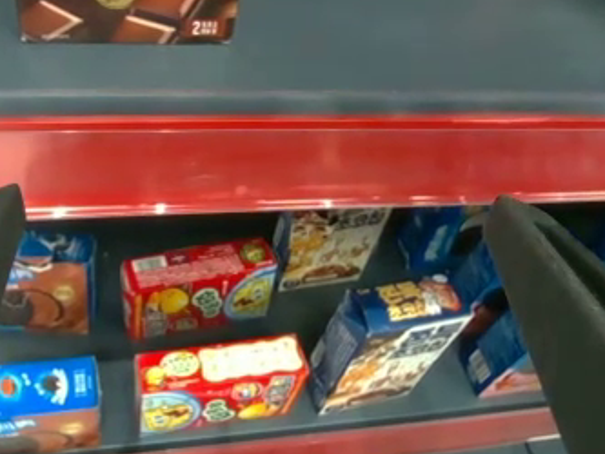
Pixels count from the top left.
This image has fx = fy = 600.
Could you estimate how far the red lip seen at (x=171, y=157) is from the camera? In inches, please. The depth is 9.1 in.
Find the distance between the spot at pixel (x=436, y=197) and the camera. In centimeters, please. Estimated at 28.5 cm.
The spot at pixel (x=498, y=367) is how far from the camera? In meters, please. I'd estimate 0.624 m.
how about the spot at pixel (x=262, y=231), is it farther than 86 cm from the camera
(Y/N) N
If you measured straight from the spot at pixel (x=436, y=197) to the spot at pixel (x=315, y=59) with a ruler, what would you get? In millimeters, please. Just about 84 mm.
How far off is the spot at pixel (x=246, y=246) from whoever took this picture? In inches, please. Around 23.7 in.
